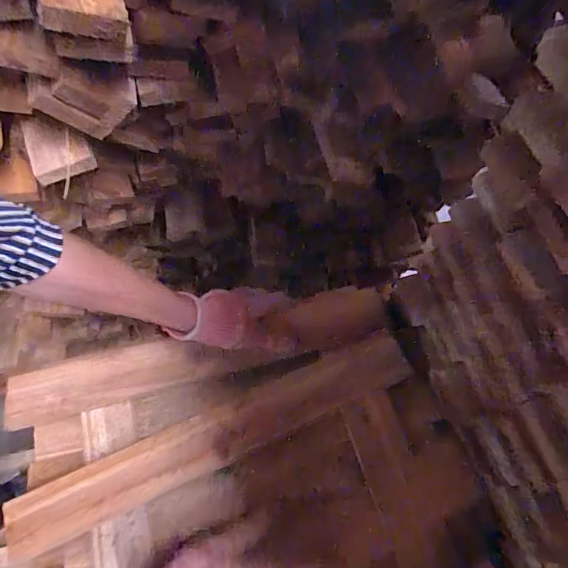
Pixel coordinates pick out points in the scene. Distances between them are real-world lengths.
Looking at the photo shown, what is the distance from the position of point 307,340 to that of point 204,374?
13.5 cm

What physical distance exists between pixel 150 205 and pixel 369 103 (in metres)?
0.347

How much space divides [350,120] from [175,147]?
224 mm

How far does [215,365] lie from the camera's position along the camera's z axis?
1.801 feet

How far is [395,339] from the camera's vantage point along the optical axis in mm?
565

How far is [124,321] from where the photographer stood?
101.9 cm

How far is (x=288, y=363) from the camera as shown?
0.558 m

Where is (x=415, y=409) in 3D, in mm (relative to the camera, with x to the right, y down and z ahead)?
(155, 148, 537)

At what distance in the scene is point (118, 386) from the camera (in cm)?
53.8

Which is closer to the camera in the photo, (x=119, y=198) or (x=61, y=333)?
(x=119, y=198)

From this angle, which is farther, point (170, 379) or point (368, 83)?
point (170, 379)

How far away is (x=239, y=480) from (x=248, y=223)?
37.3 centimetres

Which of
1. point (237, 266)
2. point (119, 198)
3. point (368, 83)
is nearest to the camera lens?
point (368, 83)

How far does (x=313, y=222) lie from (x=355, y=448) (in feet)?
1.108

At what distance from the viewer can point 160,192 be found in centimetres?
64.3

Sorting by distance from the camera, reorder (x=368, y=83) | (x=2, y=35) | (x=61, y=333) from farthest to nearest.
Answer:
(x=61, y=333), (x=368, y=83), (x=2, y=35)

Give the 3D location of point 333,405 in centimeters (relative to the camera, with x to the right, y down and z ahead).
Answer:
(6.0, 14.8, 55.0)

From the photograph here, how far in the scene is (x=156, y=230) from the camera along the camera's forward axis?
692 mm

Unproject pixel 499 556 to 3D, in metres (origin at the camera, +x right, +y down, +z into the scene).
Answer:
(0.212, 0.268, 0.455)

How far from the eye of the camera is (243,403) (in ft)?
1.732

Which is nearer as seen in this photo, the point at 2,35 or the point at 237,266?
the point at 2,35

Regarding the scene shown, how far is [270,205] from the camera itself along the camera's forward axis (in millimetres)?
677

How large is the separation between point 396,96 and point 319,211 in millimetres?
217
